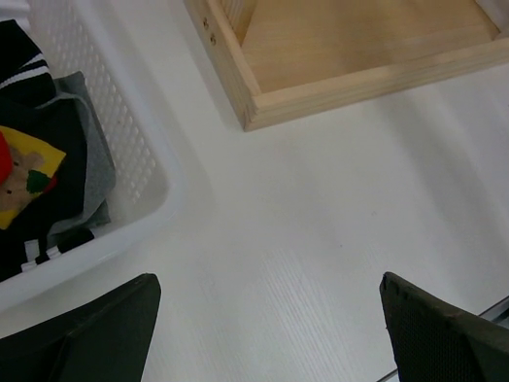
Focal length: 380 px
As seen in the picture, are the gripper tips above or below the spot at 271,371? above
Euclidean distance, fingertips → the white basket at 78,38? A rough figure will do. 31 cm
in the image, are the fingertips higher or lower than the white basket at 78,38 lower
